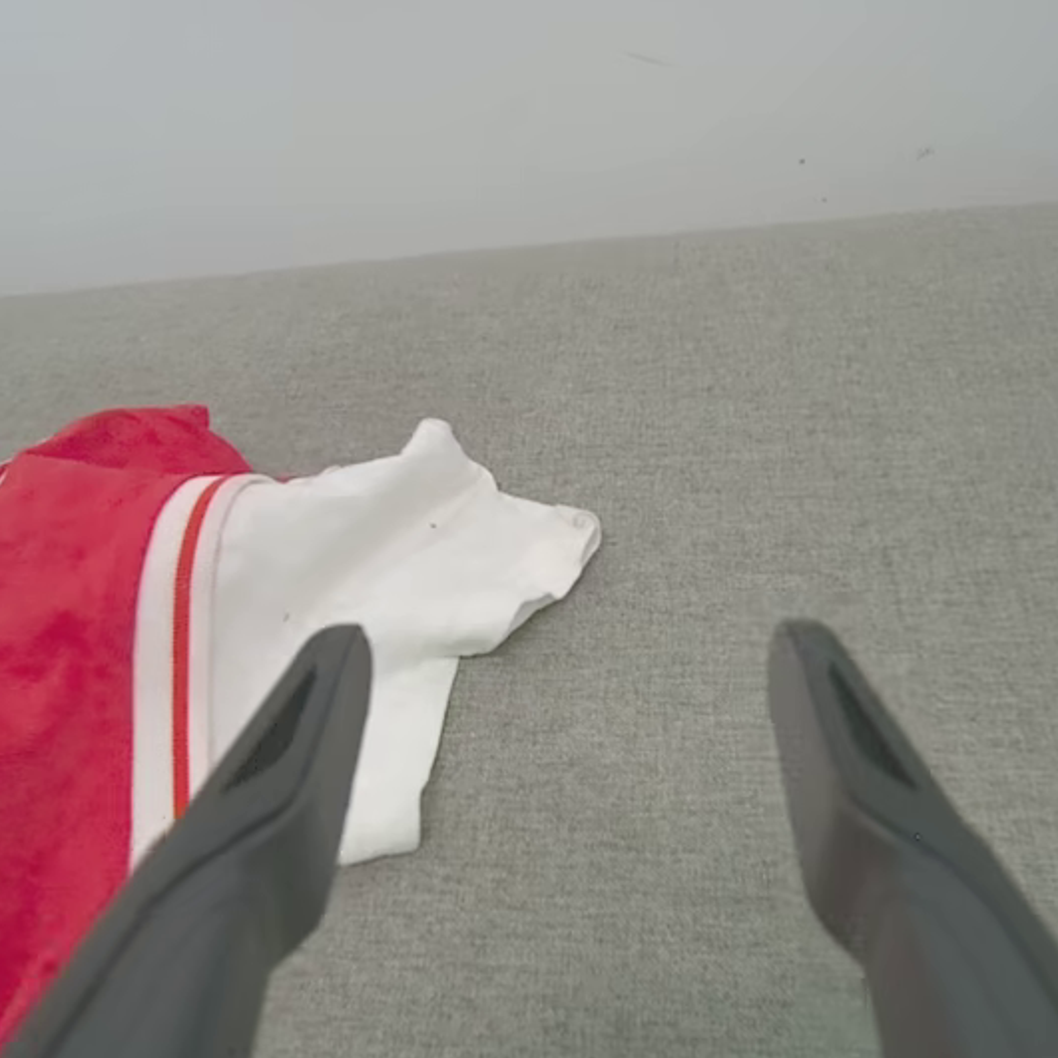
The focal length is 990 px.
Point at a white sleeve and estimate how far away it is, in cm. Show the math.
Position in the image: (383, 546)
Endpoints: (219, 537), (453, 678)
Size in the image = √((453 − 219)² + (678 − 537)²) = 273 px
Actual size ≈ 6.7 cm
Depth = focal length × actual size / size in the image = 990 × 6.7 / 273 = 24.3 cm
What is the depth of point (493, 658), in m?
0.250
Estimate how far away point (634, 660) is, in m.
0.244
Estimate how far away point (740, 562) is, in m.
0.261
